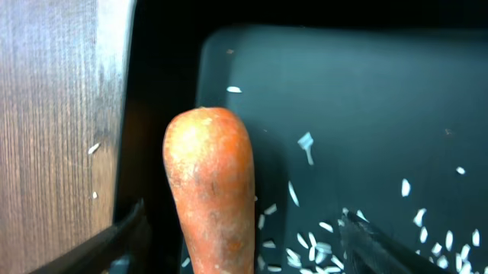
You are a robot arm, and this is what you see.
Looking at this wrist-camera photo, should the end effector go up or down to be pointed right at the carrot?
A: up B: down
A
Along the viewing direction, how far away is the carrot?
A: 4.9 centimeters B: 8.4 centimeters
B
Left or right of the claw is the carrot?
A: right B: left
B
